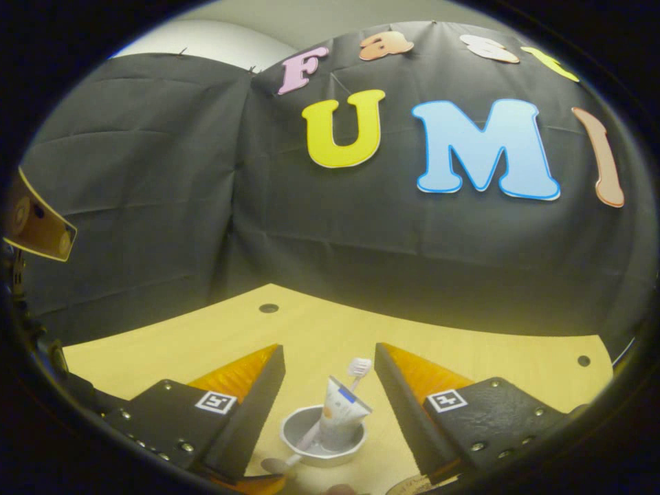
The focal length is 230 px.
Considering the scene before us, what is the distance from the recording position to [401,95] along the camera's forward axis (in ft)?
1.554

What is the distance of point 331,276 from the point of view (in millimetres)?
679

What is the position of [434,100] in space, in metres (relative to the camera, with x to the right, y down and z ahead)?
(0.282, -0.461, 0.418)

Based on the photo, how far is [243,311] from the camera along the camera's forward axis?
0.451 metres

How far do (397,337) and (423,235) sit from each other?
27.9 centimetres

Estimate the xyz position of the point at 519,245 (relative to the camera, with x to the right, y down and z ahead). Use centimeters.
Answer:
(41.7, -1.0, 35.2)

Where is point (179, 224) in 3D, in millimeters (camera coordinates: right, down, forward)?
(-579, -105, 703)

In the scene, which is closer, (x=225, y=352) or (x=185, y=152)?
(x=225, y=352)

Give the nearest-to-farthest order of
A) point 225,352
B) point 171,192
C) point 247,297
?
point 225,352
point 247,297
point 171,192

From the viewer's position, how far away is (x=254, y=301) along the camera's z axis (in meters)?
0.509

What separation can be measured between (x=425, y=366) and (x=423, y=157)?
0.536 metres

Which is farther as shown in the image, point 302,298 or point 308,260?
point 308,260

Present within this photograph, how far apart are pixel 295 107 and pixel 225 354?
35.23 inches

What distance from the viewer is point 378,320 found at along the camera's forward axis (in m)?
0.444

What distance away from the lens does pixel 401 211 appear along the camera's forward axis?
0.532m

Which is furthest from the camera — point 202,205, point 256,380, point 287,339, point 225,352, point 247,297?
point 202,205

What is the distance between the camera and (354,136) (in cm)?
58.8

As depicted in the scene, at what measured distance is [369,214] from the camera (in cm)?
58.6

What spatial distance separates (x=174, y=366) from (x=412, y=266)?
22.25 inches

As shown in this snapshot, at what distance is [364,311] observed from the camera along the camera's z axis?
1.597 feet

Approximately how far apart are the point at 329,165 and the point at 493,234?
0.510m

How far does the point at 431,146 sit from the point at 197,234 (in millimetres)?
873
